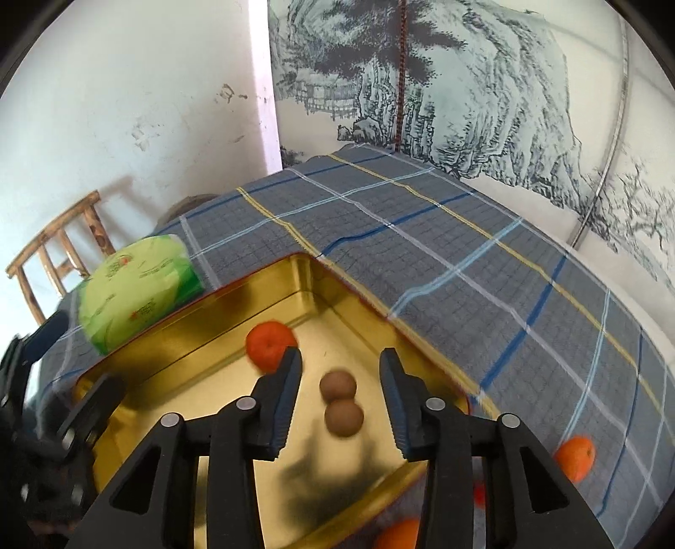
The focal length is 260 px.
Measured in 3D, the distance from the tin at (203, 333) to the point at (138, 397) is 9.0cm.
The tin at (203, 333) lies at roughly 19.3cm from the camera.
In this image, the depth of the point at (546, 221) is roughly 42.7cm.
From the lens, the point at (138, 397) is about 16.1cm away.
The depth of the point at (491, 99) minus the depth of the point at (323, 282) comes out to 15.2cm.
